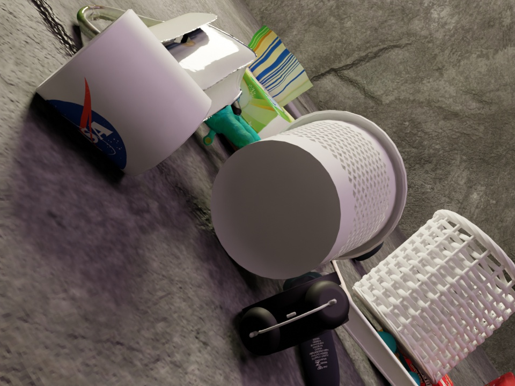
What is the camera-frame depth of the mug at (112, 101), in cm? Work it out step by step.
Edge pixels: (81, 48), (173, 152)
True size parallel to the image plane ≈ 11.1 cm
Size in pixels = √((173 - 81)² + (152 - 48)²) = 139 px
Focal length ≈ 490 px
Distance from the camera = focal length × true size / size in pixels = 490 × 11.1 / 139 = 39.1 cm
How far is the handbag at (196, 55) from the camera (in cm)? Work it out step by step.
Edge pixels: (88, 5), (234, 102)
True size parallel to the image plane ≈ 17.9 cm
Size in pixels = √((234 - 88)² + (102 - 5)²) = 175 px
Distance from the camera = focal length × true size / size in pixels = 490 × 17.9 / 175 = 50.1 cm
